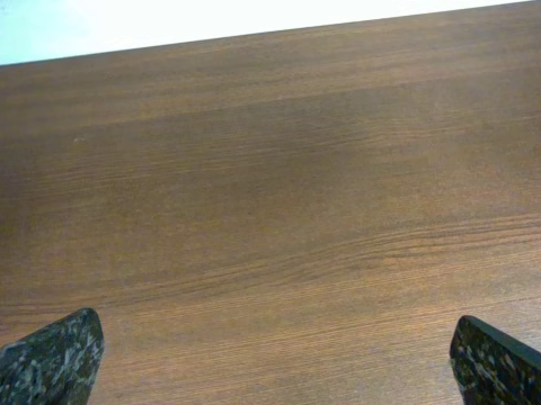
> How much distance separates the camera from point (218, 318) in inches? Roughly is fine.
Around 17 inches.
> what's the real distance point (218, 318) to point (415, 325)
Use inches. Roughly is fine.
Around 9 inches.
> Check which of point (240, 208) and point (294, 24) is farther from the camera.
Point (294, 24).
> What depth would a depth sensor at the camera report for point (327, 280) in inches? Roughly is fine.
Around 17 inches.
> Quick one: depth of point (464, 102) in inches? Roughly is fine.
Around 22 inches.
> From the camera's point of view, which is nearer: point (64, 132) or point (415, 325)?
Point (415, 325).
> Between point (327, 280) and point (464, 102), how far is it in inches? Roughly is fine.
Around 14 inches.
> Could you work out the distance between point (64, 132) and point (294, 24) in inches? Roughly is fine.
Around 16 inches.
